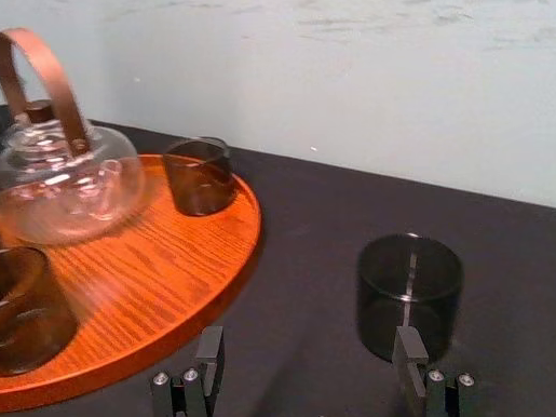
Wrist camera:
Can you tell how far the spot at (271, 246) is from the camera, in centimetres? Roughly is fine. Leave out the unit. 39
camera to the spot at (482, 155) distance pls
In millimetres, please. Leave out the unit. 430
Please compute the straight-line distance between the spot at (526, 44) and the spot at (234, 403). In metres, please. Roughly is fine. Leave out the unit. 0.38
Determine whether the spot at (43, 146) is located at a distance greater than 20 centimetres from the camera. Yes.
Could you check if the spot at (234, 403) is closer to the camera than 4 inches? No.
